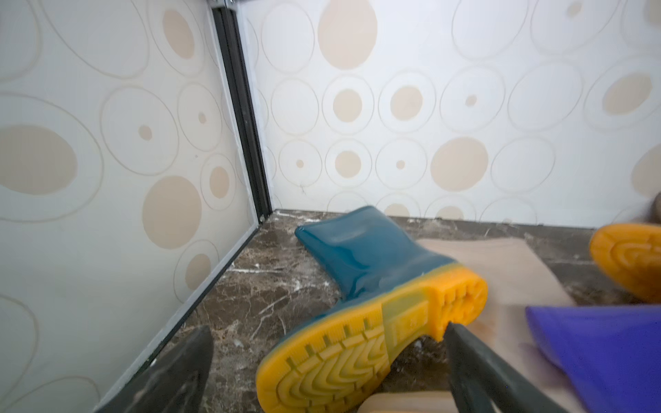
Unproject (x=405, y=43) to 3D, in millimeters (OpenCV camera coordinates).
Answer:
(133, -262, 397)

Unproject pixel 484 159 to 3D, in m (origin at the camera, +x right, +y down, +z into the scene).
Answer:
(0.307, -0.085, 0.452)

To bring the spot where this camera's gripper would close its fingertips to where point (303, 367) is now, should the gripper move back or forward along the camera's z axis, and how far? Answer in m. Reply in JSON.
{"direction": "forward", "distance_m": 0.094}

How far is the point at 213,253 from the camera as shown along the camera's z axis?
1.448 ft

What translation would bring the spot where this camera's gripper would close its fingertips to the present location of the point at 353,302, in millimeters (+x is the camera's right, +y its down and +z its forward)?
(23, 30, 112)

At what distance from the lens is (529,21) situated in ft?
1.158

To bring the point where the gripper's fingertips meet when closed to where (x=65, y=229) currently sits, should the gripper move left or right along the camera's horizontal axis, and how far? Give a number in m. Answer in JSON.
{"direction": "left", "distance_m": 0.262}

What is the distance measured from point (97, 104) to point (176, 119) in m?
0.102

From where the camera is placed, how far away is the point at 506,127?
1.385ft

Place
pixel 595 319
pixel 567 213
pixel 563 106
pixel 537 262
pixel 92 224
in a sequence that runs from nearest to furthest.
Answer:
pixel 595 319, pixel 92 224, pixel 537 262, pixel 563 106, pixel 567 213

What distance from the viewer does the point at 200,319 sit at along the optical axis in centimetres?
30.1

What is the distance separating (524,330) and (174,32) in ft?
1.829

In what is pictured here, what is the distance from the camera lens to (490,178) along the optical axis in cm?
46.3

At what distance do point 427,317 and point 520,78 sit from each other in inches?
16.10

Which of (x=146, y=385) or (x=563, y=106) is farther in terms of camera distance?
(x=563, y=106)

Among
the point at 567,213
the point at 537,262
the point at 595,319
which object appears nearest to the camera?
the point at 595,319

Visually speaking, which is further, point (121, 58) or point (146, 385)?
point (121, 58)

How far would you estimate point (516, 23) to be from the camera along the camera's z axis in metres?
0.357

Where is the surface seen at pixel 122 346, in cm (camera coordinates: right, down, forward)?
(-25.4, 16.2, 28.6)

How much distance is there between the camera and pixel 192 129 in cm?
37.9

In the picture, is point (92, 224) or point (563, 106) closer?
point (92, 224)

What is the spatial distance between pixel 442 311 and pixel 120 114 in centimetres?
41.2

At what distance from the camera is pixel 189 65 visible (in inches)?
14.49

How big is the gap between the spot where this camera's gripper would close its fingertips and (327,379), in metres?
0.130

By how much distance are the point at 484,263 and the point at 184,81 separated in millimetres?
512

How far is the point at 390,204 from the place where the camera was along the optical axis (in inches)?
20.78

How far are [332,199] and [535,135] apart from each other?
0.403 metres
